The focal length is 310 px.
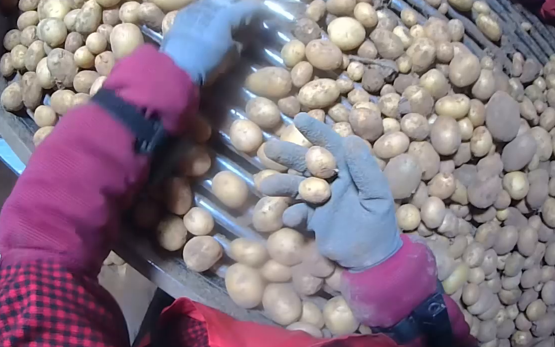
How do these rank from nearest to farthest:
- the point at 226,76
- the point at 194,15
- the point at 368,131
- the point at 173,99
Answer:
the point at 173,99 → the point at 194,15 → the point at 368,131 → the point at 226,76

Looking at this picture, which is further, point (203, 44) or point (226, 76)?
point (226, 76)

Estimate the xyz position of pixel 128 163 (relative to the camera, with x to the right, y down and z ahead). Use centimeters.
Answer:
(-12.8, -0.7, 24.4)

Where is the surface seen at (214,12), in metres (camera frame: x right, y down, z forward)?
(-0.064, -0.164, 0.280)

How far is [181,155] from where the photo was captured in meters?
0.34

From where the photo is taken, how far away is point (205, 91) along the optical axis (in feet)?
1.21

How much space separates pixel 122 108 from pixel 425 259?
0.31 metres

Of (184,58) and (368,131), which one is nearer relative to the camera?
(184,58)

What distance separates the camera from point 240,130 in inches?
14.26

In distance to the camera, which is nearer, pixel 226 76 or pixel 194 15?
pixel 194 15

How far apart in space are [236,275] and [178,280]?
0.07 m

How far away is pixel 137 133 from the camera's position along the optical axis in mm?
251

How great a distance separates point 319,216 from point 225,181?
0.12 metres

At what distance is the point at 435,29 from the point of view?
369mm

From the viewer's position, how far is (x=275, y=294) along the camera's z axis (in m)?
0.36

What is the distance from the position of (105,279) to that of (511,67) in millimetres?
901

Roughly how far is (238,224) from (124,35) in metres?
0.29

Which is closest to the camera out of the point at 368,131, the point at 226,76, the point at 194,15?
the point at 194,15

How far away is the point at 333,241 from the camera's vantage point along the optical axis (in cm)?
29.5

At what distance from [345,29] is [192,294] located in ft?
1.26

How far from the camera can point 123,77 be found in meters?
0.24

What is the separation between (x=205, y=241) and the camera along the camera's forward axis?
1.198 feet

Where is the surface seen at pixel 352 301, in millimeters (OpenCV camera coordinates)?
(78, 134, 294)
